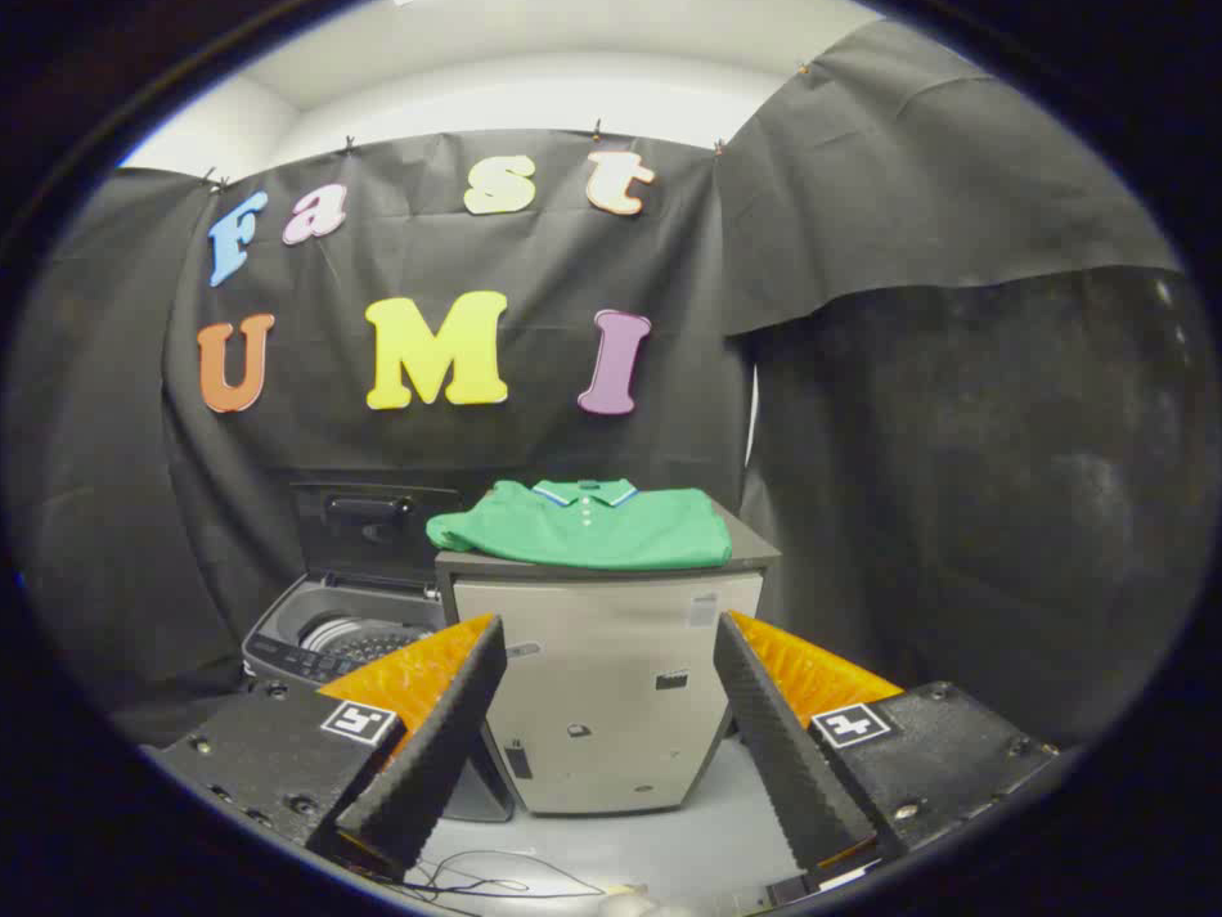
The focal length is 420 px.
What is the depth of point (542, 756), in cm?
51.8
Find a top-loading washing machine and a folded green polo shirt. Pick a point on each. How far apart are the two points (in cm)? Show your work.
Top-loading washing machine: pixel (332, 635), depth ≈ 55.9 cm
Folded green polo shirt: pixel (589, 527), depth ≈ 51.4 cm
Difference in the image plane ≈ 52.9 cm
Depth difference = 55.9 - 51.4 = 4.5 cm
Distance = sqrt(difference in the image plane^2 + depth difference^2) = sqrt(52.9^2 + 4.5^2) = 53.1 cm
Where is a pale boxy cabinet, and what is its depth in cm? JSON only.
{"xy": [609, 686], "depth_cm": 48.6}
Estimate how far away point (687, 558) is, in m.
0.447
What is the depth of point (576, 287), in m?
0.970
